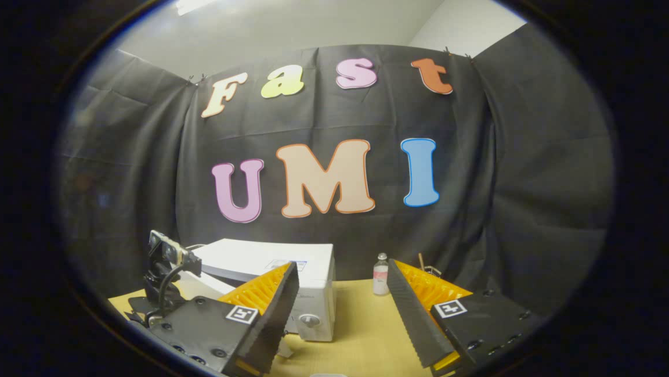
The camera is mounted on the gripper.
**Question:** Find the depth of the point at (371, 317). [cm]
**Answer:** From the lens, the point at (371, 317) is about 43.5 cm away.

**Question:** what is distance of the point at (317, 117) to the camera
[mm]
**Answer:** From where the picture was taken, the point at (317, 117) is about 748 mm away.

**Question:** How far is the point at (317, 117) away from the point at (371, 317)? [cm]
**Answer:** The segment joining the point at (317, 117) and the point at (371, 317) has a length of 87.9 cm.

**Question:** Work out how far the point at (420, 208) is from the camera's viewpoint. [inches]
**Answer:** The point at (420, 208) sits 27.0 in from the camera.

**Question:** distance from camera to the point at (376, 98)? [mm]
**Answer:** The distance between the lens and the point at (376, 98) is 722 mm.

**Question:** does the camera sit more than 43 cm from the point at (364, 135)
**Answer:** yes

